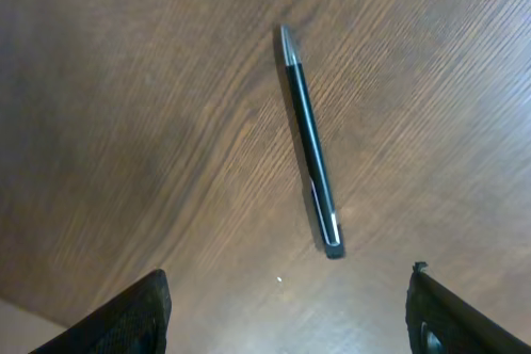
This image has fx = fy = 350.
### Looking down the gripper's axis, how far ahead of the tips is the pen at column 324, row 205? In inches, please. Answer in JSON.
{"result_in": 4.2}

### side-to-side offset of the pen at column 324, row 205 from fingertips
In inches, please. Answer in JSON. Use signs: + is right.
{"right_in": 0.8}

